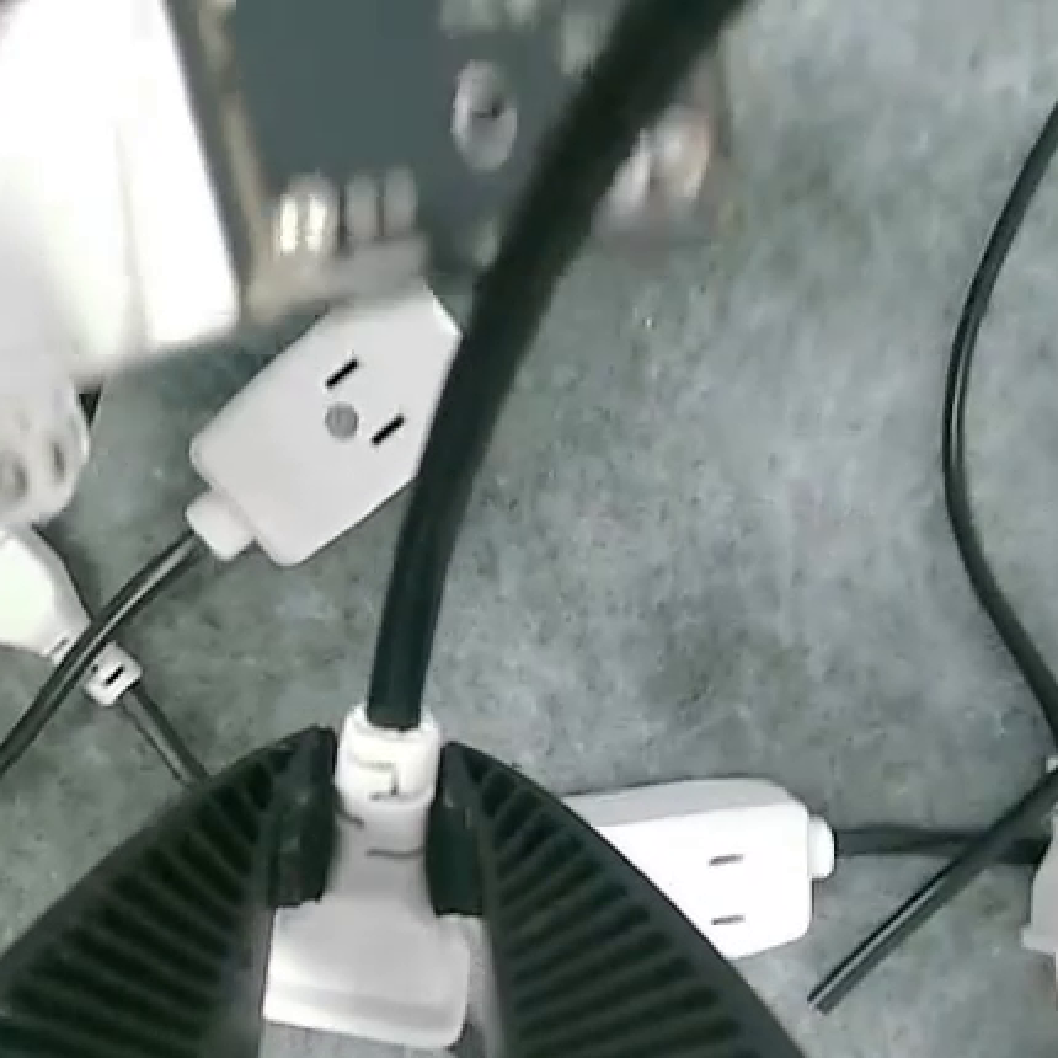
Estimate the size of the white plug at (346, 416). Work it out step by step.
Actual size ≈ 5.8 cm
Edge pixels: (205, 538), (453, 325)
Size in the image = √((453 - 205)² + (538 - 325)²) = 327 px
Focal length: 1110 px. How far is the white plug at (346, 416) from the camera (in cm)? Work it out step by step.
Depth = focal length × actual size / size in the image = 1110 × 5.8 / 327 = 19.7 cm
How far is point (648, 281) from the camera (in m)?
0.205
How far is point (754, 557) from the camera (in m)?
0.216
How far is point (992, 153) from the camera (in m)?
0.204
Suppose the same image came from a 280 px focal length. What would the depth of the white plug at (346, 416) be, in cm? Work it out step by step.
Depth = focal length × actual size / size in the image = 280 × 5.8 / 327 = 5.0 cm
